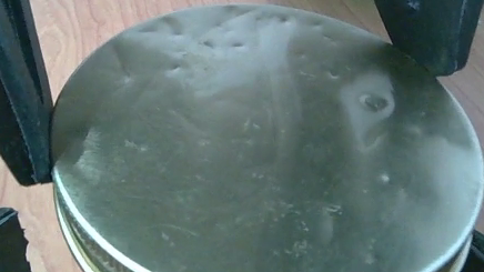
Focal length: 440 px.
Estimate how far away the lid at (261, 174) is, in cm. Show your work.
True span ≈ 7.4 cm
Opposite edges: (54, 174), (483, 174)
Span in the image = 483 - 54 = 429 px
Depth = focal length × true span / span in the image = 440 × 7.4 / 429 = 7.6 cm
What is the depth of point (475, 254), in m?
0.077
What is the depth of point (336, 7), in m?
0.249
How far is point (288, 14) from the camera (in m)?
0.112
